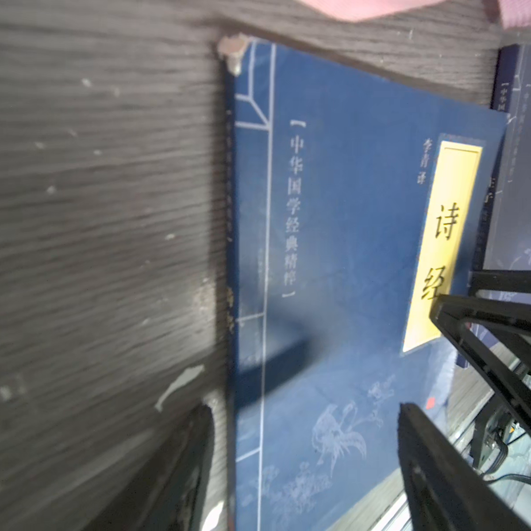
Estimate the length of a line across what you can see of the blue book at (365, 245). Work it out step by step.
True span ≈ 18.6 cm
Opposite edges: (365, 494), (366, 73)
Span in the image = √((366 - 365)² + (494 - 73)²) = 421 px
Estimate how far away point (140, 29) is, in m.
0.061
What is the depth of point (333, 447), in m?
0.133
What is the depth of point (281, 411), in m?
0.107
